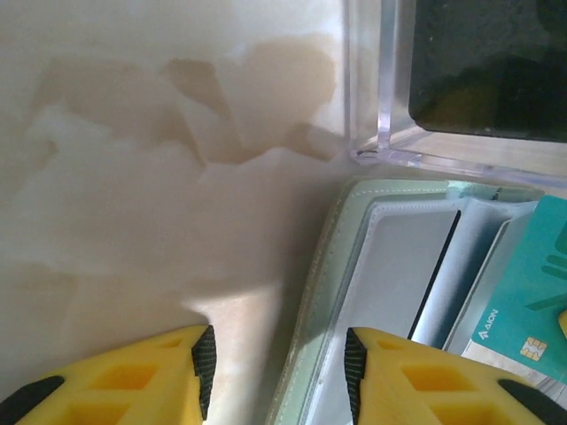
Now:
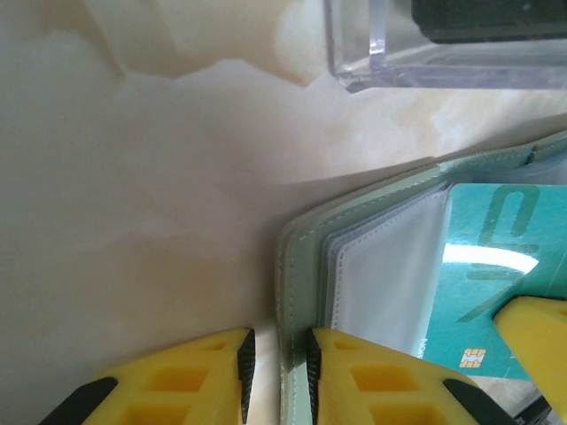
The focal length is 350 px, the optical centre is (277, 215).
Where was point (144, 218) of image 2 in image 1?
[207, 262]
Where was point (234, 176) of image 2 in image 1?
[272, 229]
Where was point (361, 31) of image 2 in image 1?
[371, 119]
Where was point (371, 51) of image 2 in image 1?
[377, 132]
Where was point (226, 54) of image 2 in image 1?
[274, 145]
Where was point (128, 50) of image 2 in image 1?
[209, 149]
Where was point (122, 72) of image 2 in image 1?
[204, 163]
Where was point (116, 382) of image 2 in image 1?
on the gripper
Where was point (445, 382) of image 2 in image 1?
on the gripper
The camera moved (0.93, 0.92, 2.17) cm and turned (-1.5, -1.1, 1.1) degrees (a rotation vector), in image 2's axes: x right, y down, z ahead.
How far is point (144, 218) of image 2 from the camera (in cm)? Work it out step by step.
Same point in image 1: (207, 262)
Lens distortion: small
With the camera's turn undone = (207, 262) rotated by (1.5, 1.1, -1.1) degrees = (215, 254)
Parallax in x = 215 - 144 = 71 px
Pixels from centre = 215 - 277 = -62 px
Depth = (focal length × move right - pixels from centre × move ahead) / parallax = (350 × 0.93 - (-62) × 2.17) / 71 = (325.5 - (-134.54)) / 71 = 460.04 / 71 = 6.5 cm
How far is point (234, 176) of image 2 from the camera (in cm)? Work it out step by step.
Same point in image 1: (272, 229)
Lens distortion: small
With the camera's turn undone = (272, 229) rotated by (1.5, 1.1, -1.1) degrees = (279, 220)
Parallax in x = 279 - 234 = 45 px
Pixels from centre = 279 - 277 = 2 px
Depth = (focal length × move right - pixels from centre × move ahead) / parallax = (350 × 0.93 - 2 × 2.17) / 45 = (325.5 - 4.34) / 45 = 321.16 / 45 = 7.1 cm
